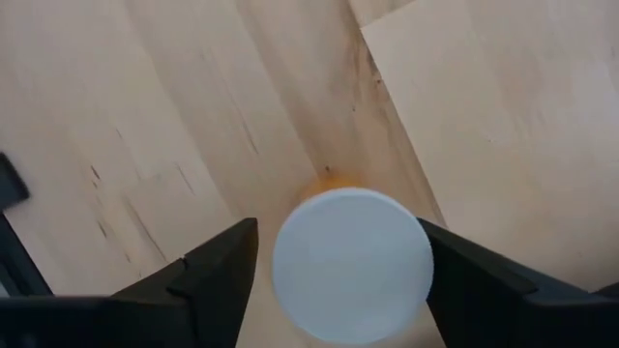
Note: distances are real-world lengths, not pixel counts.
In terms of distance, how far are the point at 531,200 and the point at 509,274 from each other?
0.10 metres

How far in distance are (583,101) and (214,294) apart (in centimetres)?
17.4

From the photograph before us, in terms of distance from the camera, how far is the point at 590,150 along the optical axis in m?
0.14

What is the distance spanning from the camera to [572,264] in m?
0.15

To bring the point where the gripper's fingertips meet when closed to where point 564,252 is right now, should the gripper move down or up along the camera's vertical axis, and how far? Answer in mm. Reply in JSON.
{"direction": "down", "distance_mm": 19}

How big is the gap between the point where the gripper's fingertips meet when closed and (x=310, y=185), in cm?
4.2

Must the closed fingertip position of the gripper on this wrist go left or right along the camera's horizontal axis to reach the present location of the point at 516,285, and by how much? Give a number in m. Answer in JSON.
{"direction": "right", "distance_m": 0.031}

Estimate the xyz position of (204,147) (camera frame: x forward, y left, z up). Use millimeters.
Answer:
(147, 48, 13)

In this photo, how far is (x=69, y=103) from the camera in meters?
0.14

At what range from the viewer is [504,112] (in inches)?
5.60

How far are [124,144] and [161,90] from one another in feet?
0.10

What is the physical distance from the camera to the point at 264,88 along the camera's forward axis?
0.14 m

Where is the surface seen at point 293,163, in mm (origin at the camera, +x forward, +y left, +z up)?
(147, 6, 5)

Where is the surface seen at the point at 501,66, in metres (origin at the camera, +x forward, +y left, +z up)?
(0.140, -0.088, 0.049)

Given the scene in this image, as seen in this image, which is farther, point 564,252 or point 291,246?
point 564,252

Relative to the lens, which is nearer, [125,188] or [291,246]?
[291,246]

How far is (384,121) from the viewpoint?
0.472 feet

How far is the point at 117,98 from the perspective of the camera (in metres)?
0.14

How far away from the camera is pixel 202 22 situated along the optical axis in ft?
0.46

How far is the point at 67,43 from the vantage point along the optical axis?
142mm

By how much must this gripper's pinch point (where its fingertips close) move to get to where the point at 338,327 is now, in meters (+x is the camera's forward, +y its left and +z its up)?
(-0.026, 0.002, -0.022)

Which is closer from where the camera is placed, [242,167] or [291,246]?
[291,246]

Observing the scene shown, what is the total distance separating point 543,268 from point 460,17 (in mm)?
125

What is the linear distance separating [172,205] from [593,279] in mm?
207
